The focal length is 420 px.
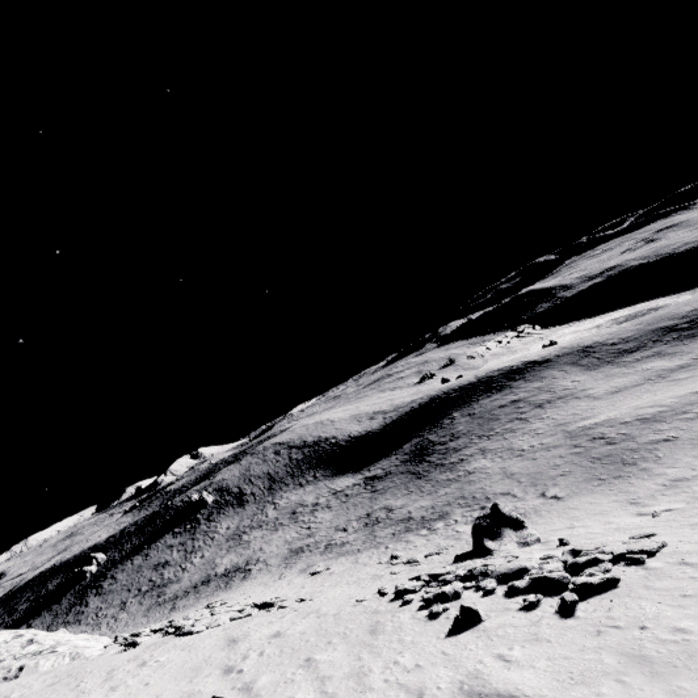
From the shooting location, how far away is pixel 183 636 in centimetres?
1929

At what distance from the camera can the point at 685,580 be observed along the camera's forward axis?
32.9ft

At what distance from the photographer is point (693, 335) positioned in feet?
171

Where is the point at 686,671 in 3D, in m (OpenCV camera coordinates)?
(5.78, 5.54, 6.83)

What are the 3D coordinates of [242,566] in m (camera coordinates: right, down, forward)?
(-13.70, 28.21, 53.08)

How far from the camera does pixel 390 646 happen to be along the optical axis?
11.2 meters

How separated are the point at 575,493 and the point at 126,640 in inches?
1060

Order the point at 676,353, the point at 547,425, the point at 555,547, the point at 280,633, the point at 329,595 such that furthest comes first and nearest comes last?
the point at 676,353, the point at 547,425, the point at 329,595, the point at 555,547, the point at 280,633

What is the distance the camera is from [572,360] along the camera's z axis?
215ft

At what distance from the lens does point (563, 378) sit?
59390 millimetres

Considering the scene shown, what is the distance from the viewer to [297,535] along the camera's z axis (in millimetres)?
54644

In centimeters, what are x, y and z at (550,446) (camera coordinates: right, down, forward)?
(1760, 872, 3594)

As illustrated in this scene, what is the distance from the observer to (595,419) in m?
38.0

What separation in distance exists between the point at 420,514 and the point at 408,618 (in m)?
26.1

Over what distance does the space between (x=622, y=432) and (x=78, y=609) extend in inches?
3169

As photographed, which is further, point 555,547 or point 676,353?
point 676,353

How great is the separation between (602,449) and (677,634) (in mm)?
25205

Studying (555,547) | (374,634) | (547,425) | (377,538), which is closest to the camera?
(374,634)

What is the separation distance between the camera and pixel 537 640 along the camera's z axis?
30.4 ft

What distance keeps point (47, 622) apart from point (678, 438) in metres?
88.0

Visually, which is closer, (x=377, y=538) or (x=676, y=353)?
(x=377, y=538)

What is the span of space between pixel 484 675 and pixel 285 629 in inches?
387

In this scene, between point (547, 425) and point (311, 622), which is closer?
point (311, 622)
